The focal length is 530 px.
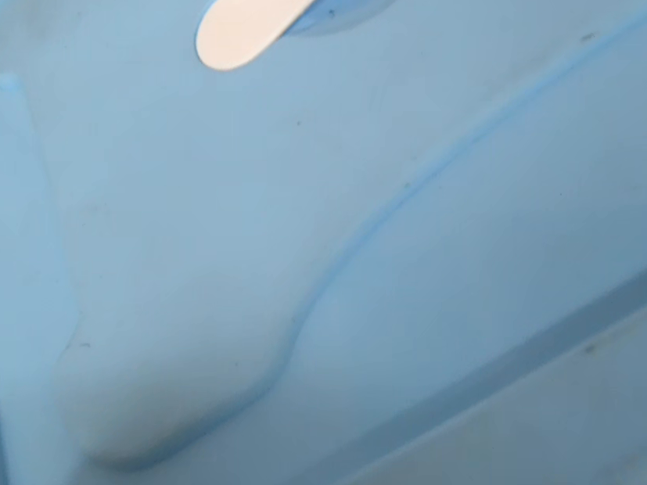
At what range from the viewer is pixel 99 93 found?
0.146 m

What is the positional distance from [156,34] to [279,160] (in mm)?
61

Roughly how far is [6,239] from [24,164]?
2.3 cm

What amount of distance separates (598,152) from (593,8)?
27 millimetres

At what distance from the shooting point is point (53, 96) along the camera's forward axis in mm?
152

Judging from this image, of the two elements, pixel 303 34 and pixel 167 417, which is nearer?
pixel 167 417

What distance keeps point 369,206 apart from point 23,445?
91mm

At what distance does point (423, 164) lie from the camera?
0.336ft

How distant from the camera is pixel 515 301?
89 mm

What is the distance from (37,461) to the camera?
10.7 centimetres

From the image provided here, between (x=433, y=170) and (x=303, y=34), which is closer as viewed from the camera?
(x=433, y=170)

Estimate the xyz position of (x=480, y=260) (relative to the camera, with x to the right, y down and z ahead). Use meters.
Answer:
(0.026, 0.003, 0.093)

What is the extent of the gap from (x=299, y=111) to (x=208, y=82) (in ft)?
0.095

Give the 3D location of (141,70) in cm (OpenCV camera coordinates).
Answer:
(-5.1, -4.4, 14.3)

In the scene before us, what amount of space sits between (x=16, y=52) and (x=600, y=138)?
0.169m

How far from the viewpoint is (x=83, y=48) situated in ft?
0.510

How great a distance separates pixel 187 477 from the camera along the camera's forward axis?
9.7cm

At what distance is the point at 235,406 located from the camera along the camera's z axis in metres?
0.098

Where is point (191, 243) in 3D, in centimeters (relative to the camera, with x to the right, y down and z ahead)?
(-3.0, 0.0, 11.5)

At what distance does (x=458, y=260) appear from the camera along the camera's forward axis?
94 mm
